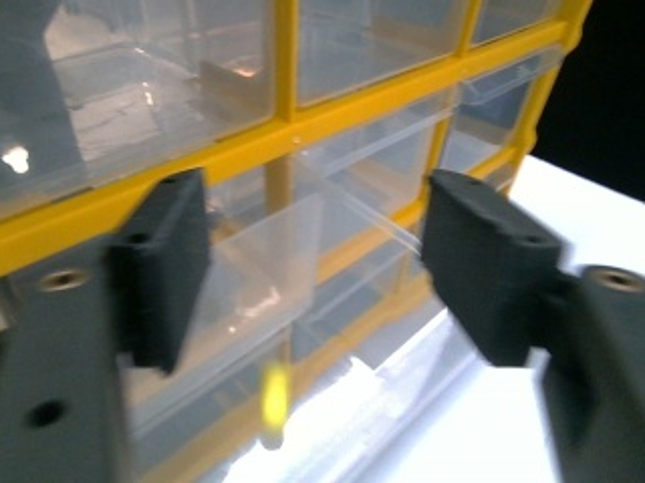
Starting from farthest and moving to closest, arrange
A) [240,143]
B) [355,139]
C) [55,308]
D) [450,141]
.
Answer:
[450,141]
[355,139]
[240,143]
[55,308]

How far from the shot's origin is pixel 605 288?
0.076 meters

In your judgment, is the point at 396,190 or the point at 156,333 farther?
the point at 396,190

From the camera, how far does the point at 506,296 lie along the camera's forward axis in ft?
0.284

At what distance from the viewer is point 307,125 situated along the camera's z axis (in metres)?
0.179

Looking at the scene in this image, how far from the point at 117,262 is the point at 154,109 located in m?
0.079

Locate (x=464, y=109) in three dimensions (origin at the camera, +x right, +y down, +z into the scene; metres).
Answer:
(0.090, -0.085, 0.288)

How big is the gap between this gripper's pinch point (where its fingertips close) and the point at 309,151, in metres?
0.091

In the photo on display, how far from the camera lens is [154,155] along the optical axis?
144 mm

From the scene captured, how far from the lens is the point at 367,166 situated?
243 millimetres

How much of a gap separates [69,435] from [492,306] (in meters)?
0.075

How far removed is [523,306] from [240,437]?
0.769 feet

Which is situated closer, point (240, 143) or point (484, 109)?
point (240, 143)

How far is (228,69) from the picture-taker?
0.150 meters

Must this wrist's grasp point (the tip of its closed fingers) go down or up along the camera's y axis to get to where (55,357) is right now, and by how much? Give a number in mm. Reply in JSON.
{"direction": "down", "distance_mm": 21}

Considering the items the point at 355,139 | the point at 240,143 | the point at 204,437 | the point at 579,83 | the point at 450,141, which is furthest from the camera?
the point at 579,83

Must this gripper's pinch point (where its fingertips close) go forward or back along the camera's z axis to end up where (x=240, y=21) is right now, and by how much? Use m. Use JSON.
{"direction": "forward", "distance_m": 0.037}

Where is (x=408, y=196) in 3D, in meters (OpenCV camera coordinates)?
(0.055, -0.030, 0.293)

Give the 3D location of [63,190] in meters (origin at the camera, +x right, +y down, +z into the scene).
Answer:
(-0.078, -0.016, 0.126)

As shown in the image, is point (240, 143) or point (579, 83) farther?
point (579, 83)

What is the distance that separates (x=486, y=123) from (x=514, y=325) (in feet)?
0.890

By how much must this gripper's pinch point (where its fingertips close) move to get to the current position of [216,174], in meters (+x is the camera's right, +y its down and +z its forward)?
(-0.035, -0.020, 0.050)

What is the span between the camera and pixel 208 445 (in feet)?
0.862

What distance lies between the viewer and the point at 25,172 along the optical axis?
0.120m

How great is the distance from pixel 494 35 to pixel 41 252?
26.2cm

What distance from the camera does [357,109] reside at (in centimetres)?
19.8

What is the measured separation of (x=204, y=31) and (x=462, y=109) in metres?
0.195
